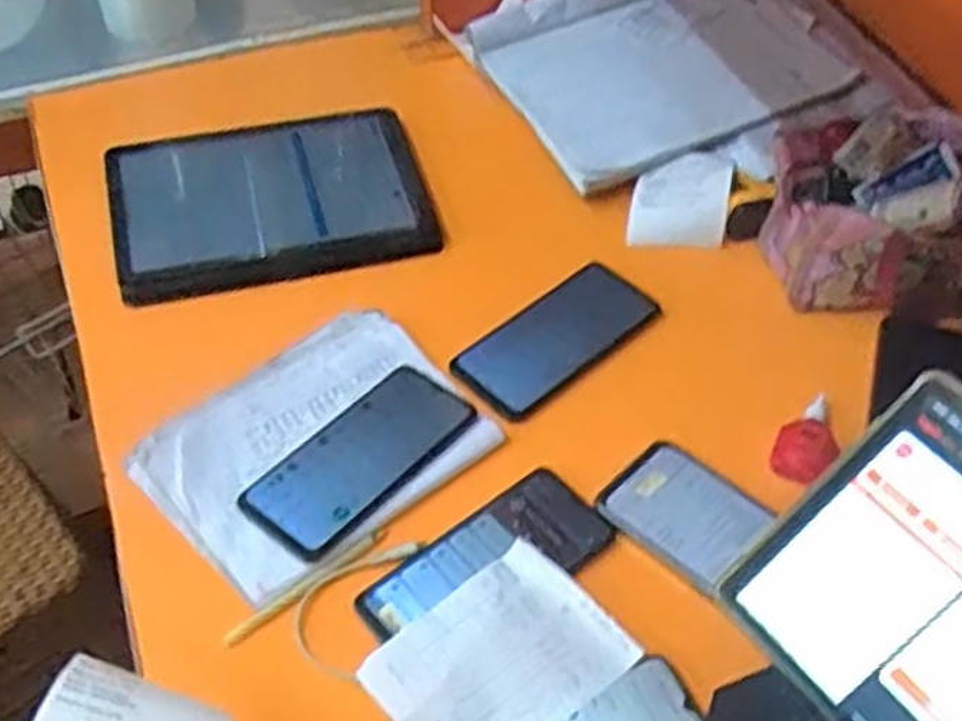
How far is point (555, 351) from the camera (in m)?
0.74
